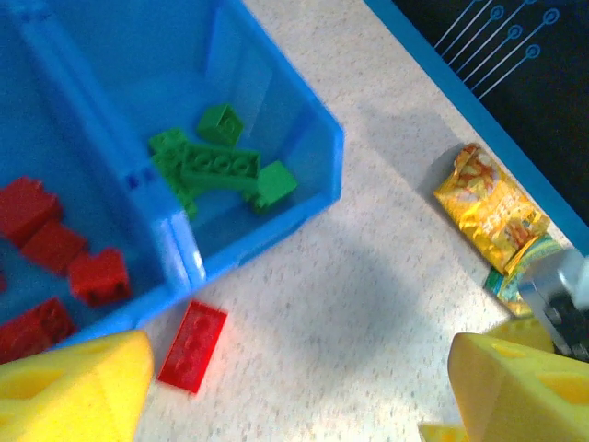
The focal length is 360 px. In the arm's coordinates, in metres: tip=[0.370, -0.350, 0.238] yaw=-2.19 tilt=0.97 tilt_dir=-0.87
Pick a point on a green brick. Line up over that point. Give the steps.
Green brick: at (219, 128)
Where the gripper would land: (205, 378)
Offset right in the image ≈ -0.015 m (measured parallel to the ground, though from here the point appears right of the landing spot)
Offset up in the image ≈ 0.216 m
Image right, in the arm's axes = (cos(yaw), sin(yaw)) = (cos(-2.19), sin(-2.19)) = (-0.580, -0.814)
Image up, in the arm's axes = (-sin(yaw), cos(yaw)) = (0.814, -0.580)
Move = offset right * image right + offset up * image up = -0.015 * (-0.580, -0.814) + 0.216 * (0.814, -0.580) = (0.185, -0.113) m
Target = tip + move = (0.370, -0.350) + (0.185, -0.113) = (0.555, -0.463) m
Length of the move = sqrt(0.185^2 + (-0.113)^2) = 0.217 m
Lined up before moving (within 0.02 m)? 0.217 >= 0.02, so no
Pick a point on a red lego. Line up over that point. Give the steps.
Red lego: at (195, 341)
Where the gripper would land: (205, 378)
Offset right in the image ≈ -0.010 m
Offset up in the image ≈ 0.026 m
Image right, in the arm's axes = (cos(yaw), sin(yaw)) = (cos(-2.19), sin(-2.19)) = (-0.580, -0.814)
Image up, in the arm's axes = (-sin(yaw), cos(yaw)) = (0.814, -0.580)
Move = offset right * image right + offset up * image up = -0.010 * (-0.580, -0.814) + 0.026 * (0.814, -0.580) = (0.027, -0.007) m
Target = tip + move = (0.370, -0.350) + (0.027, -0.007) = (0.397, -0.357) m
Length of the move = sqrt(0.027^2 + (-0.007)^2) = 0.028 m
Lined up before moving (within 0.02 m)? 0.028 >= 0.02, so no
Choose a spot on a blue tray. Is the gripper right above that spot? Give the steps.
Blue tray: at (111, 69)
Where the gripper would land: (205, 378)
Offset right in the image ≈ -0.119 m
Offset up in the image ≈ 0.259 m
Image right, in the arm's axes = (cos(yaw), sin(yaw)) = (cos(-2.19), sin(-2.19)) = (-0.580, -0.814)
Image up, in the arm's axes = (-sin(yaw), cos(yaw)) = (0.814, -0.580)
Move = offset right * image right + offset up * image up = -0.119 * (-0.580, -0.814) + 0.259 * (0.814, -0.580) = (0.280, -0.053) m
Target = tip + move = (0.370, -0.350) + (0.280, -0.053) = (0.650, -0.403) m
Length of the move = sqrt(0.280^2 + (-0.053)^2) = 0.285 m
Lined up (within 0.02 m)? 0.285 >= 0.02, so no
